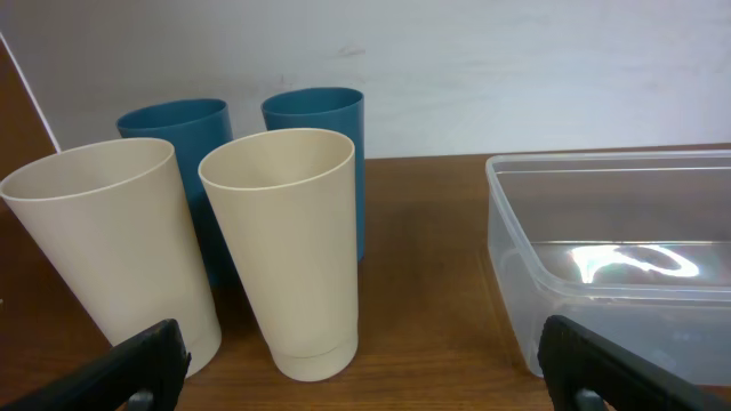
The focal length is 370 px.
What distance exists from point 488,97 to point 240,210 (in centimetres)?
49.8

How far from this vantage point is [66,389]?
6.1 centimetres

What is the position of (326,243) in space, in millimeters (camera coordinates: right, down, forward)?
(-23, 21, 208)

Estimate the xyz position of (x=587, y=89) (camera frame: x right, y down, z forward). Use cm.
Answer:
(34.1, -18.1, 56.8)

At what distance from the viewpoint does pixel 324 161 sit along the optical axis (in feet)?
0.822

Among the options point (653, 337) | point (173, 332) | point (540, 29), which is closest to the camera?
point (173, 332)

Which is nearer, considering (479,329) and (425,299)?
(479,329)

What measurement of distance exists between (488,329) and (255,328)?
198 millimetres

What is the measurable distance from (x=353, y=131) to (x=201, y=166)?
134 mm

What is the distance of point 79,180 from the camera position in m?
0.247

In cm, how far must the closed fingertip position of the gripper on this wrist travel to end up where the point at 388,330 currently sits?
22.9

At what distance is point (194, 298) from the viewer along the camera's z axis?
26.3cm

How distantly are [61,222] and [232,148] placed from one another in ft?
0.318

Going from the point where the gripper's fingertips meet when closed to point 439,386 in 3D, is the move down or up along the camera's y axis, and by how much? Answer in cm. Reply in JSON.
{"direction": "down", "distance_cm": 9.6}

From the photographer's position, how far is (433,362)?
11.10 inches

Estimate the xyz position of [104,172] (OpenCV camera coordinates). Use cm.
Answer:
(-18.3, -2.3, 25.7)

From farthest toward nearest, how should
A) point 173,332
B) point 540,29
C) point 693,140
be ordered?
1. point 693,140
2. point 540,29
3. point 173,332

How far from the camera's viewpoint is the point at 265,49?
55.1cm

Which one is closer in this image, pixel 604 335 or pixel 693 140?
pixel 604 335

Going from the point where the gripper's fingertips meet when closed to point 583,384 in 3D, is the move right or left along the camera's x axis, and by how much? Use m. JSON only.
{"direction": "right", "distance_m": 0.047}

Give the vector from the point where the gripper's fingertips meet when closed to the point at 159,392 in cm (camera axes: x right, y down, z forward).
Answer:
(-4.6, 0.9, -1.2)

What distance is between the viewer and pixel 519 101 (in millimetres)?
580

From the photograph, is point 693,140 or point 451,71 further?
point 693,140

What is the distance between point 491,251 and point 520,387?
14.1 cm

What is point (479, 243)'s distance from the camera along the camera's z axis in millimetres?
406

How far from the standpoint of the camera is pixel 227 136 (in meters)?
0.316

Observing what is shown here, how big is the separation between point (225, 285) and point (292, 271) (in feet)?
0.647
